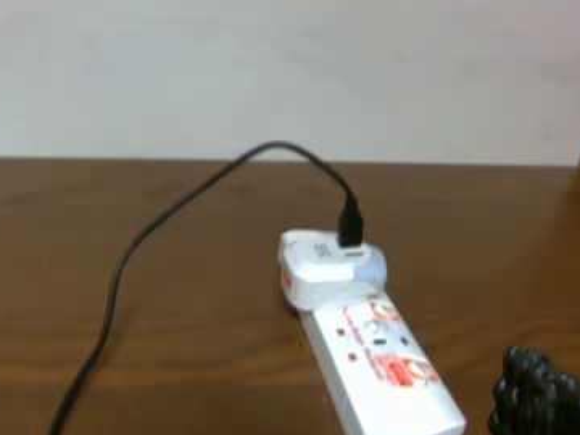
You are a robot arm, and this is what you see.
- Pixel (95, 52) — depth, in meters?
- 0.534 meters
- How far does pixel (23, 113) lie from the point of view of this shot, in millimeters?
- 545 millimeters
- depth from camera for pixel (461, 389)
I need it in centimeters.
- 34.3 centimeters
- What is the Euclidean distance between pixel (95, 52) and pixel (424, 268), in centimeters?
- 39.3 centimeters
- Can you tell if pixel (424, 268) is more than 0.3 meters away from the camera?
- yes
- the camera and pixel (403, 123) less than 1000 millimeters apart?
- yes
